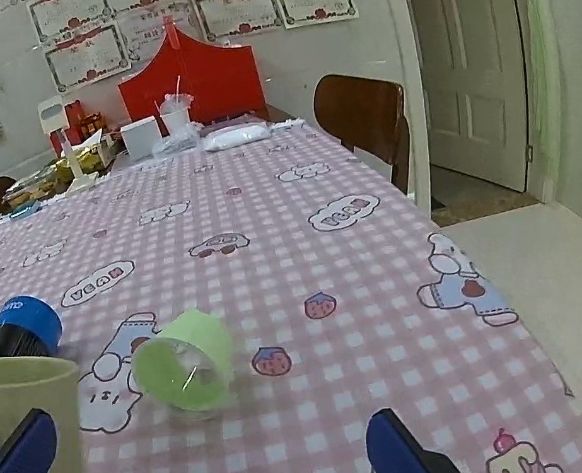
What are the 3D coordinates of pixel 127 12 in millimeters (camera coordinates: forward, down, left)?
(1094, -798, 499)

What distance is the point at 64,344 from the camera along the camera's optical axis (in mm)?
318

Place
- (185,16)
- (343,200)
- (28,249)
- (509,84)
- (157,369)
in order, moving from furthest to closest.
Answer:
(509,84), (185,16), (28,249), (343,200), (157,369)

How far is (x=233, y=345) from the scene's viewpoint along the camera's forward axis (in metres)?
0.288

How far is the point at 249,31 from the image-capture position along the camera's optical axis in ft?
4.037

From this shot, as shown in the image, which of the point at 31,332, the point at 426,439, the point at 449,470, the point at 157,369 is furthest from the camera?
the point at 31,332

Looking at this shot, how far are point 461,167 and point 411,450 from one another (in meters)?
2.521

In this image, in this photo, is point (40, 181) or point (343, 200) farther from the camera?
point (40, 181)

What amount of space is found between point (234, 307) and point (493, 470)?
0.242m

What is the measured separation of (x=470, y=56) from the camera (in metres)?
1.884

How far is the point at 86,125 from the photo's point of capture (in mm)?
1112

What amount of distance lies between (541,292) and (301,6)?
137.7cm

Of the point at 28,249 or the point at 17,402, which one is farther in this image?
the point at 28,249

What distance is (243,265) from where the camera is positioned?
386 mm

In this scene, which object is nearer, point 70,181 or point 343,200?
point 343,200

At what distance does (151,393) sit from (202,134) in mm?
823

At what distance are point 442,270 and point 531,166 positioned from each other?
2071mm

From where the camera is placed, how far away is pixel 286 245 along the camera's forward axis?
0.407 m

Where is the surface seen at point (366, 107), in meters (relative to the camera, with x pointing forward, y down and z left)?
(0.834, -0.290, -0.176)

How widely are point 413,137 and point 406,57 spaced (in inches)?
13.39

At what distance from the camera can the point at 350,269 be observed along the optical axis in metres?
0.352

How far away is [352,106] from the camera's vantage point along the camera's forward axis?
2.910 feet

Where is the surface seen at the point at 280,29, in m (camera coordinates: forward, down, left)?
(1.252, -0.740, 0.000)
